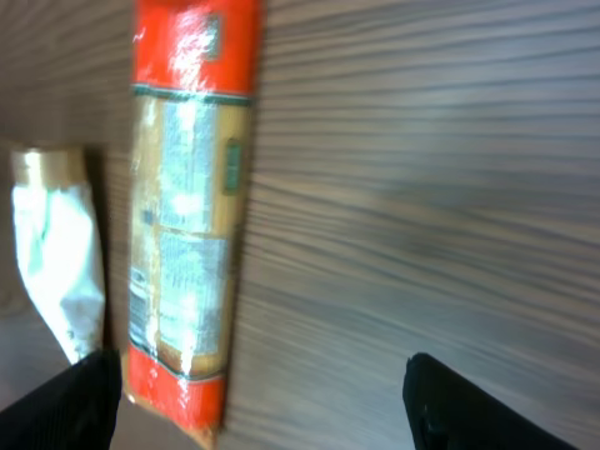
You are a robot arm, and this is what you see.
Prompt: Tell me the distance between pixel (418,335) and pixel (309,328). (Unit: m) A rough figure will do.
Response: Around 0.07 m.

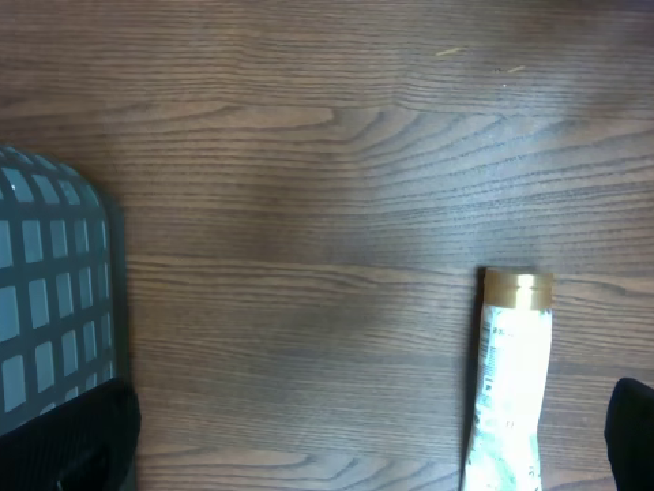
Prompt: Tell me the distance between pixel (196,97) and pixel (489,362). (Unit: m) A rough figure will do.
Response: Around 0.31 m.

